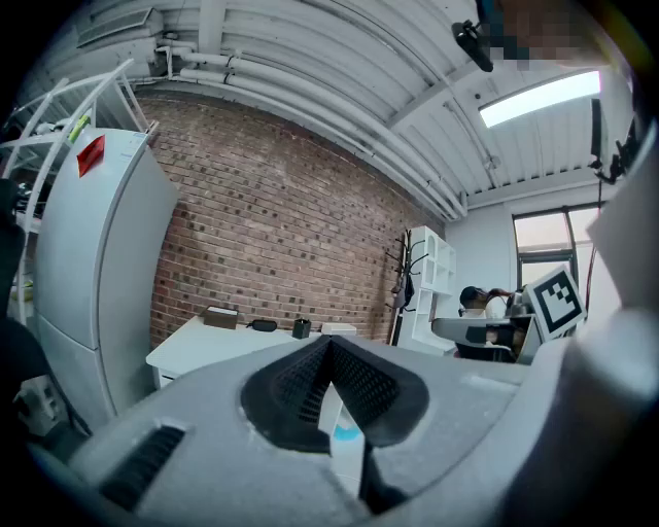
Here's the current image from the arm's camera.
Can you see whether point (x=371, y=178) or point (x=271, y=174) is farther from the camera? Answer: point (x=371, y=178)
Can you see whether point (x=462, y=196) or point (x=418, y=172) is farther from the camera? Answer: point (x=462, y=196)
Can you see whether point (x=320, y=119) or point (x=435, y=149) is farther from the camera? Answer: point (x=435, y=149)
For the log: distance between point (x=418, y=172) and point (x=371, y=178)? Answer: approx. 0.71 metres
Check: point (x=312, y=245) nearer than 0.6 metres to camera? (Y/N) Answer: N
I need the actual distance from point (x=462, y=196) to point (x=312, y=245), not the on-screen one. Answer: approx. 2.79 metres
